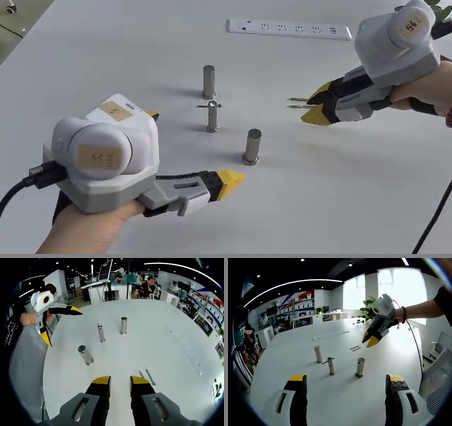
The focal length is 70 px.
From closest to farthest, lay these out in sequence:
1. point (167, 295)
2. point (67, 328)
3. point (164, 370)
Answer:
point (164, 370) < point (67, 328) < point (167, 295)

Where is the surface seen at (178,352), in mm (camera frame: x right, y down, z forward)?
(235, 36, 211)

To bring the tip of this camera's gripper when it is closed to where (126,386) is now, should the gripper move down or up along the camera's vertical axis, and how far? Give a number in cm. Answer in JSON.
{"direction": "down", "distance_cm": 4.0}

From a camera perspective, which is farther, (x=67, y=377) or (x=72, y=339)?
(x=72, y=339)

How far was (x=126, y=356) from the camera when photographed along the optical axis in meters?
0.211

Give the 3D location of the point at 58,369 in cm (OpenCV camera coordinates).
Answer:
(-18.7, 8.4, 17.4)

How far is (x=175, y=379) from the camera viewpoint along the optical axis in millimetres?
151

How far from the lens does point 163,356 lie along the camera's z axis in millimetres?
206

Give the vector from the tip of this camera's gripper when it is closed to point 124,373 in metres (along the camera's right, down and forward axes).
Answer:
(0.014, 0.015, 0.053)

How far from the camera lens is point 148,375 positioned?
171mm

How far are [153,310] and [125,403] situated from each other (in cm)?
54.0

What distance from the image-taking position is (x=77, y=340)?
0.840ft

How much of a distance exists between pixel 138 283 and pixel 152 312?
4.915 ft

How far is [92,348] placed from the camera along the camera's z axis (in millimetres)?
231

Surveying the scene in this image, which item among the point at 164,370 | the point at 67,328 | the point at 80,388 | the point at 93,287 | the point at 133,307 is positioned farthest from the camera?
the point at 93,287

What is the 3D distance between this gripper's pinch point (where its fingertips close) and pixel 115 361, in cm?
7.8

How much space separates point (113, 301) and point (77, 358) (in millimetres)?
514

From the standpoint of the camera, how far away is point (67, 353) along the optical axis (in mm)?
217

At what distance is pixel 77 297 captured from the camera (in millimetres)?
3467

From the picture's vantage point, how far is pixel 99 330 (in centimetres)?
20.8

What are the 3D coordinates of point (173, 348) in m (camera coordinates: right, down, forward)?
(0.219, 0.020, 0.225)

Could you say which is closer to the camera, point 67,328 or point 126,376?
point 126,376

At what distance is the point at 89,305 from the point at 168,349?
22.56 inches

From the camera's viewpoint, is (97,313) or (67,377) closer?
(67,377)

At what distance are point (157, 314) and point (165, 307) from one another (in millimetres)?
267

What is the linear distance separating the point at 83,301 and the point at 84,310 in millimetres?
3423

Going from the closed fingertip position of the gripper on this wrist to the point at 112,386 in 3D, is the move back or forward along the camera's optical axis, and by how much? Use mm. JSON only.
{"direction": "forward", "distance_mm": 31}
